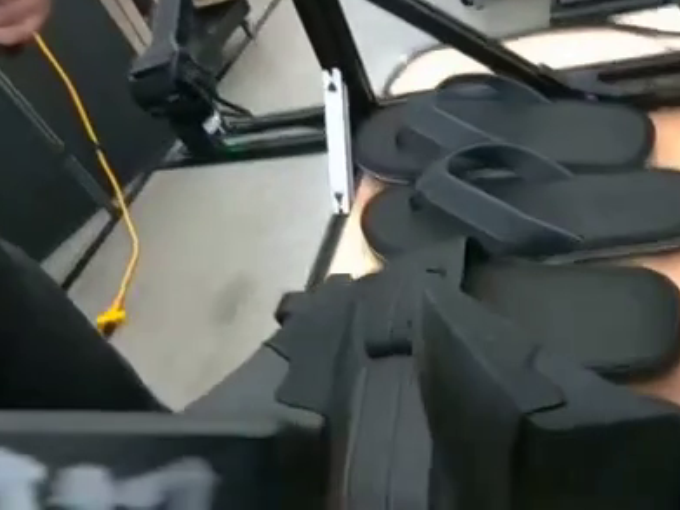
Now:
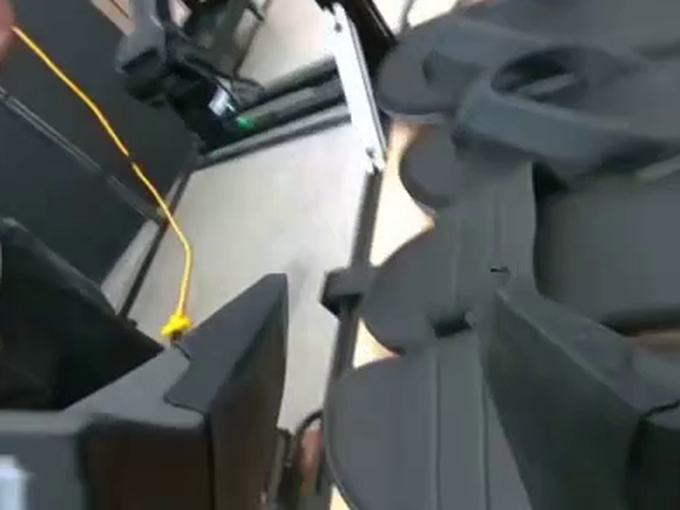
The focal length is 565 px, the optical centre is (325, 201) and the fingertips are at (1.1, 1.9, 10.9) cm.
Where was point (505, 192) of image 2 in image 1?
[443, 254]
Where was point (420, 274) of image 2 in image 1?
[363, 307]
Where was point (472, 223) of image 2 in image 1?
[412, 274]
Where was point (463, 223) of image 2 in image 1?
[405, 274]
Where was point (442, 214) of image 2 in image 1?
[390, 262]
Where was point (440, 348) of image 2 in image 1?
[371, 366]
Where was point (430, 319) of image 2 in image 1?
[366, 343]
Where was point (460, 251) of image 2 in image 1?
[399, 296]
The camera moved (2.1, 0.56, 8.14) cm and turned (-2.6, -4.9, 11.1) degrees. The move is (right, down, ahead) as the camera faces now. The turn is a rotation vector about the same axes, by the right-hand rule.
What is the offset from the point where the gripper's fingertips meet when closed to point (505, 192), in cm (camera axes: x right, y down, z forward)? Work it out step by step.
In image 1: (443, 254)
Lens distortion: small
Corrected for the turn = (443, 254) rotated by (2.6, 4.9, -11.1) degrees = (500, 200)
Disparity in y = 200 - 192 = 8 px, too small to triangulate
Depth by eye ≈ 33.5 cm
Right of the camera = (x - centre x) * depth / focal length = (505 - 325) * 33.5 / 565 = 10.7 cm
Down from the camera = (y - centre y) * depth / focal length = (192 - 201) * 33.5 / 565 = -0.5 cm
From the fingertips = (right, down, depth) - fingertips = (10.7, -0.5, 33.5) - (1.1, 1.9, 10.9) = (9.6, -2.4, 22.6) cm
Between the fingers? no
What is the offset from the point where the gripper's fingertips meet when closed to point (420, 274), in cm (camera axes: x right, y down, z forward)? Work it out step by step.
In image 1: (363, 307)
Lens distortion: small
Corrected for the turn = (363, 307) rotated by (2.6, 4.9, -11.1) degrees = (429, 268)
Disparity in x = 429 - 420 = 9 px, too small to triangulate
Depth by eye ≈ 35.7 cm
Right of the camera = (x - centre x) * depth / focal length = (420 - 325) * 35.7 / 565 = 6.0 cm
Down from the camera = (y - centre y) * depth / focal length = (274 - 201) * 35.7 / 565 = 4.6 cm
From the fingertips = (right, down, depth) - fingertips = (6.0, 4.6, 35.7) - (1.1, 1.9, 10.9) = (4.9, 2.7, 24.8) cm
Between the fingers? no
